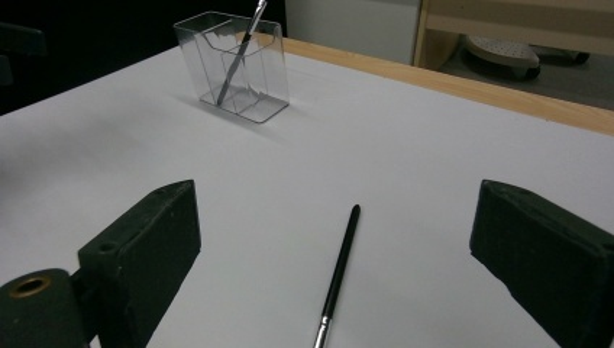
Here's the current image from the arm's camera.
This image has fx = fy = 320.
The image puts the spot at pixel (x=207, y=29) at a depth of 39.8 centimetres.
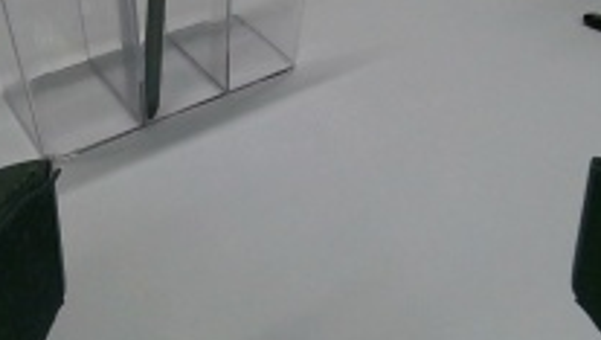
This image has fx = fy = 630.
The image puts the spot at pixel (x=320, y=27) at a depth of 33.4 centimetres.
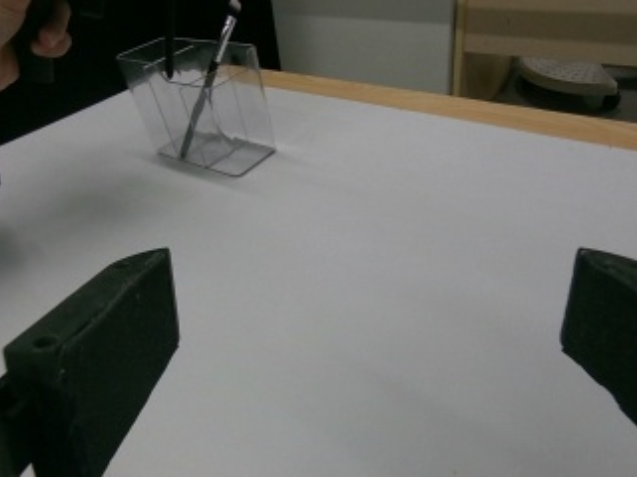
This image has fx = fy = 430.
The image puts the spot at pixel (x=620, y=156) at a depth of 34.7 centimetres.
